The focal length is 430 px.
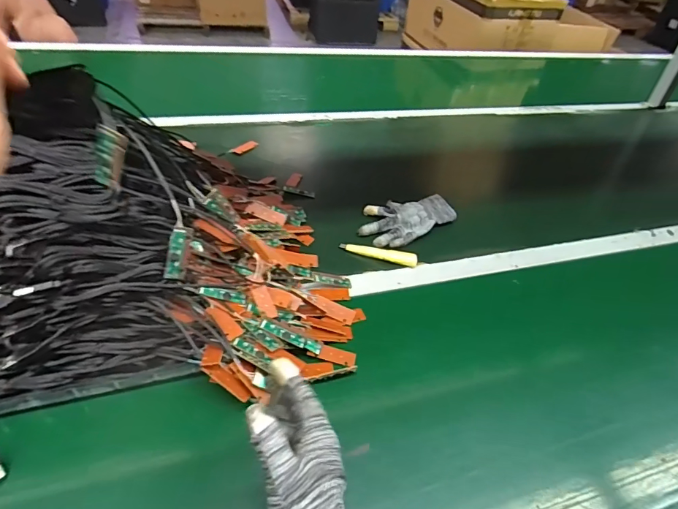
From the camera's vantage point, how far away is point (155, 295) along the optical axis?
533mm

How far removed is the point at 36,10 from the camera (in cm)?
156.9

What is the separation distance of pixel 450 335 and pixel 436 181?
1.36m

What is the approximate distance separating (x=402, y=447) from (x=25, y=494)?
44.9 centimetres

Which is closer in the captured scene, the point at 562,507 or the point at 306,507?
the point at 306,507

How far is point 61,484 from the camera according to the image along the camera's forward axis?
56.8 cm

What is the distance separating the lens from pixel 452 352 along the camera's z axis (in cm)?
63.5

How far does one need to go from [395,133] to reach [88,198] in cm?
76.7

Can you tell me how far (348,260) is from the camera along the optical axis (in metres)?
0.68

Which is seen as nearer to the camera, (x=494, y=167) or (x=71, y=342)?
(x=71, y=342)

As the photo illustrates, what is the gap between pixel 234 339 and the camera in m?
0.51

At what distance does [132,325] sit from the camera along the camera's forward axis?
519mm

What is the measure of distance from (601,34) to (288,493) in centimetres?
227.5

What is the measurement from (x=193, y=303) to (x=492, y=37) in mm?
1632

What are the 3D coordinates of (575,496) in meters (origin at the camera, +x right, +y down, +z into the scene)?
(0.254, 0.260, 0.444)

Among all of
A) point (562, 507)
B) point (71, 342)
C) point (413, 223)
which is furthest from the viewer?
point (413, 223)

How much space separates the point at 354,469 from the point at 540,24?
183.3cm

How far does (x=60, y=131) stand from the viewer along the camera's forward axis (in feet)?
1.69

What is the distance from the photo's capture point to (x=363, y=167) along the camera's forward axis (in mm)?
1131

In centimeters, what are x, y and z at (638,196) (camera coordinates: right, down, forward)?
(100.8, -19.6, 137.3)

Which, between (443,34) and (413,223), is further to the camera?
(443,34)

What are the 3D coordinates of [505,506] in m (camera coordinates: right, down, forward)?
(0.173, 0.259, 0.434)

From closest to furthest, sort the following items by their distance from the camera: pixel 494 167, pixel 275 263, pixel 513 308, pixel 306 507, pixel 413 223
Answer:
pixel 306 507 < pixel 275 263 < pixel 513 308 < pixel 413 223 < pixel 494 167
